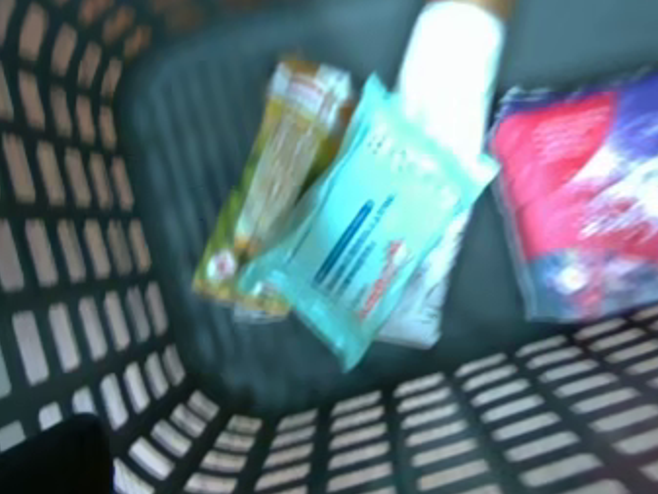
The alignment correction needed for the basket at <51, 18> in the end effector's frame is 16.4 cm left and 3.3 cm up.
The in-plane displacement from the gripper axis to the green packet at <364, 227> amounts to 3.1 cm left and 7.1 cm down.
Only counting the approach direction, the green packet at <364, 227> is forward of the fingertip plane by 21.9 cm.
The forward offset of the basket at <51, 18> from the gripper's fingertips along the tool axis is 21.8 cm.
